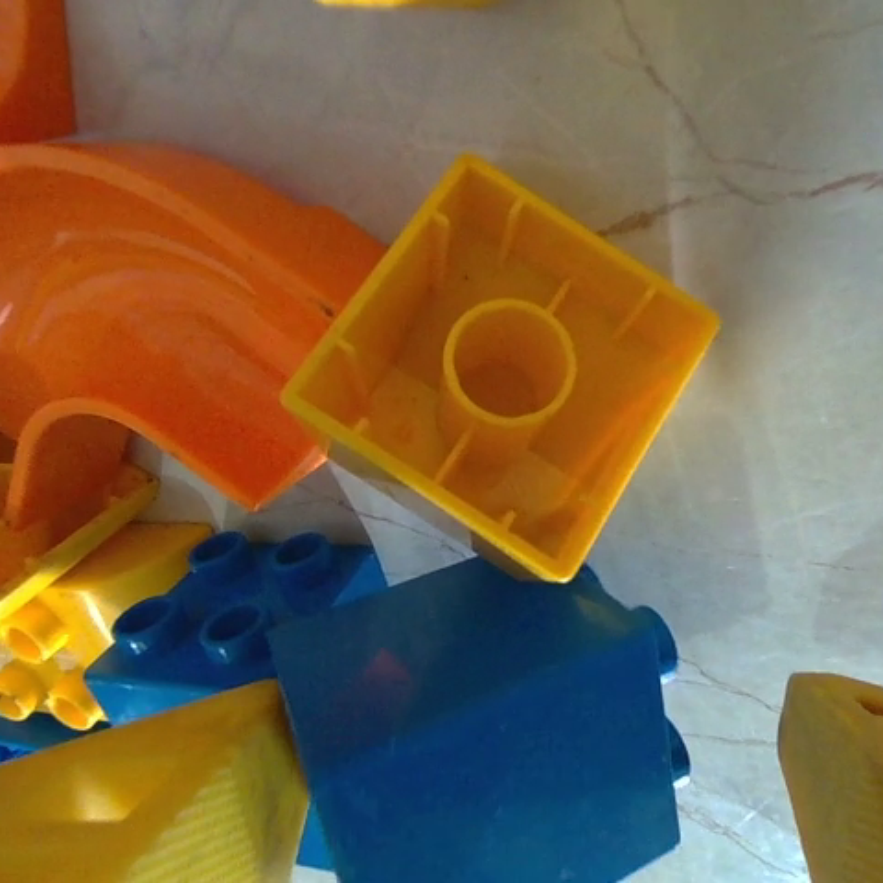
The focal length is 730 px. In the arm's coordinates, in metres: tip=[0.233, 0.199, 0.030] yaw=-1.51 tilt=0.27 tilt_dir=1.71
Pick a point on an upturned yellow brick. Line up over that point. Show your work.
Upturned yellow brick: pixel (506, 396)
Where the gripper would land: (545, 716)
Error right in the image ≈ -0.007 m
Error up in the image ≈ 0.040 m
Image right, in the arm's axes = (cos(yaw), sin(yaw)) = (cos(-1.51), sin(-1.51)) = (0.061, -0.998)
Image up, in the arm's axes = (-sin(yaw), cos(yaw)) = (0.998, 0.061)
Move = error right × image right + error up × image up = -0.007 × (0.061, -0.998) + 0.040 × (0.998, 0.061) = (0.039, 0.009) m
New position = tip + move = (0.233, 0.199) + (0.039, 0.009) = (0.272, 0.208) m
Distance to move = √(0.039² + 0.009²) = 0.040 m
Lined up to begin with (within 0.02 m)? 0.040 ≥ 0.02, so no
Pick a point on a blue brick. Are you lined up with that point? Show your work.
Blue brick: pixel (479, 736)
Where the gripper would land: (545, 716)
Error right in the image ≈ -0.003 m
Error up in the image ≈ 0.011 m, after correcting for the viewing angle (in raw pixels, the point is below the landing spot)
Image right, in the arm's axes = (cos(yaw), sin(yaw)) = (cos(-1.51), sin(-1.51)) = (0.061, -0.998)
Image up, in the arm's axes = (-sin(yaw), cos(yaw)) = (0.998, 0.061)
Move = error right × image right + error up × image up = -0.003 × (0.061, -0.998) + 0.011 × (0.998, 0.061) = (0.011, 0.004) m
New position = tip + move = (0.233, 0.199) + (0.011, 0.004) = (0.244, 0.203) m
Distance to move = √(0.011² + 0.004²) = 0.012 m
Lined up (within 0.02 m)? 0.012 < 0.02, so yes
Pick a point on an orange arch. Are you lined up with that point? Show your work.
Orange arch: pixel (157, 295)
Where the gripper would land: (545, 716)
Error right in the image ≈ -0.050 m
Error up in the image ≈ 0.050 m
Image right, in the arm's axes = (cos(yaw), sin(yaw)) = (cos(-1.51), sin(-1.51)) = (0.061, -0.998)
Image up, in the arm's axes = (-sin(yaw), cos(yaw)) = (0.998, 0.061)
Move = error right × image right + error up × image up = -0.050 × (0.061, -0.998) + 0.050 × (0.998, 0.061) = (0.047, 0.053) m
New position = tip + move = (0.233, 0.199) + (0.047, 0.053) = (0.280, 0.252) m
Distance to move = √(0.047² + 0.053²) = 0.071 m
Lined up (within 0.02 m)? 0.071 ≥ 0.02, so no
